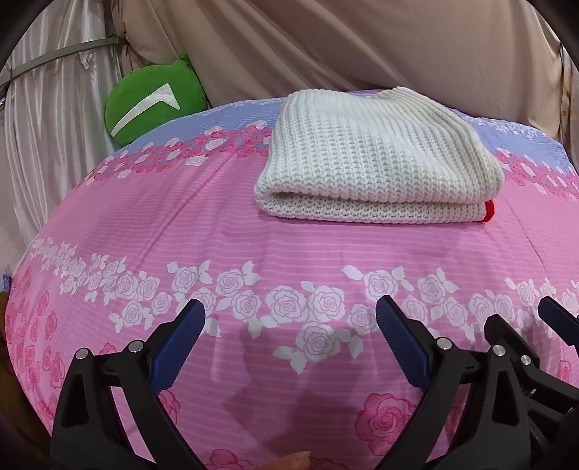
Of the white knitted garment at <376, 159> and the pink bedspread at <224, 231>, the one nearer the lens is the white knitted garment.
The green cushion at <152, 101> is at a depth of 0.47 m.
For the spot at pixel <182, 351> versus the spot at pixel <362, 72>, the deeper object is the spot at pixel <362, 72>.
